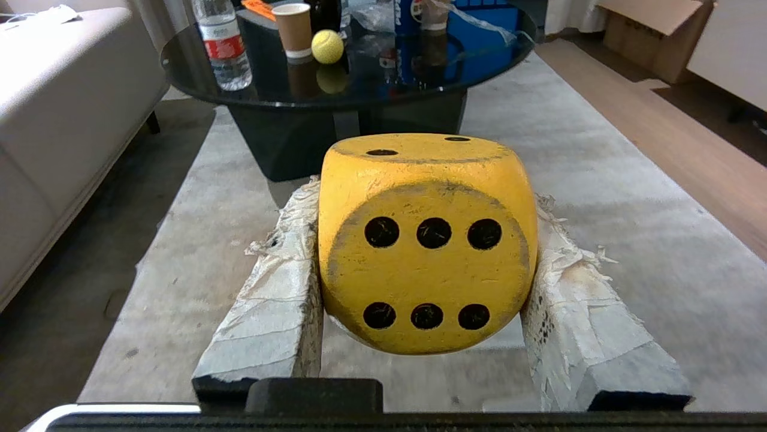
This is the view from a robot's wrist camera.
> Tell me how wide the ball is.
6.7 cm
